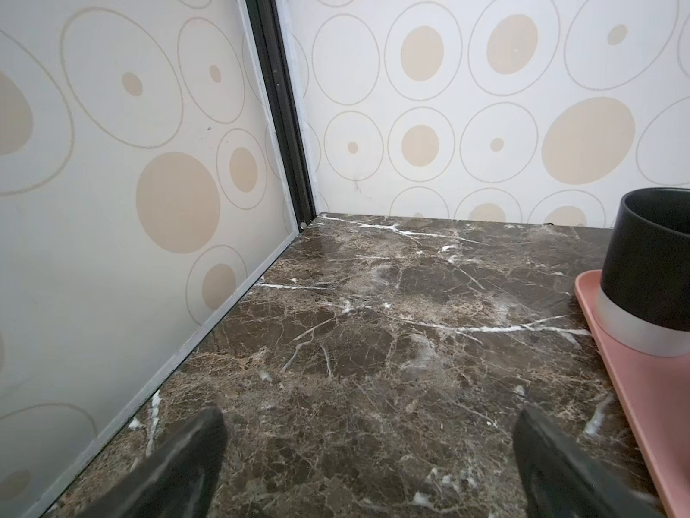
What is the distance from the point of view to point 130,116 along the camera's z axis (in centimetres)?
28.7

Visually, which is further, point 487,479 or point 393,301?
point 393,301

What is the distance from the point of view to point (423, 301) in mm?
303

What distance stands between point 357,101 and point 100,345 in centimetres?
41.6

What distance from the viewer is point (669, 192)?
210mm

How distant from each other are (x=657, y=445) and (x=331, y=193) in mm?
485

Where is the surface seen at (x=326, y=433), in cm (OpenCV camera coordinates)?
(-1.2, 11.7, 21.0)

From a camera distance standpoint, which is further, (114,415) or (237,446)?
(114,415)

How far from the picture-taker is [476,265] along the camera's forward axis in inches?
13.30

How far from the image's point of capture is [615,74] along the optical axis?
0.322m

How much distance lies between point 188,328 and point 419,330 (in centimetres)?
27.3

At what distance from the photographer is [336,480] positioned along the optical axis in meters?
0.185

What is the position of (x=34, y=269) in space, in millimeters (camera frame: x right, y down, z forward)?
(-229, 7, 236)

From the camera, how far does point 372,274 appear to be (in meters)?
0.352

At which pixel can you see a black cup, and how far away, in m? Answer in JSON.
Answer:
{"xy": [685, 263], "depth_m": 0.167}

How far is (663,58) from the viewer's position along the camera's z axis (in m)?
0.300

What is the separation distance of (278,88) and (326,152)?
0.112 m

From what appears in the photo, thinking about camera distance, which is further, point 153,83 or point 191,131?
point 191,131
